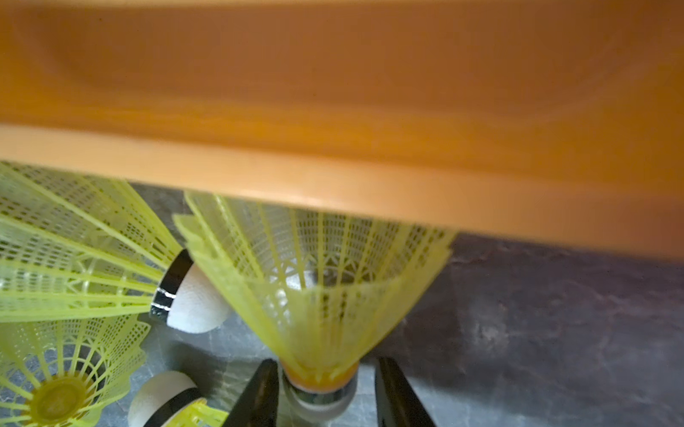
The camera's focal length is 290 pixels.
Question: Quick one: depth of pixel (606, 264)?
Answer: Pixel (606, 264) sits about 8.9 centimetres away.

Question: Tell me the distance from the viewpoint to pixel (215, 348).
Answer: 12.5 centimetres, roughly.

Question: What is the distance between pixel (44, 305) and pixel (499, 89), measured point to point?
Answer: ~14.7 centimetres

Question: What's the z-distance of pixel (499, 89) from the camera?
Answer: About 8.2 centimetres from the camera.

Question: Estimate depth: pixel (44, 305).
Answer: Pixel (44, 305) sits about 8.2 centimetres away.

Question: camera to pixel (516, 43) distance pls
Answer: 8.0 centimetres, roughly.

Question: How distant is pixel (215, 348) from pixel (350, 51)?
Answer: My estimate is 12.4 centimetres.

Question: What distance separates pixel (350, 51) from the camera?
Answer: I'd estimate 8.8 centimetres.

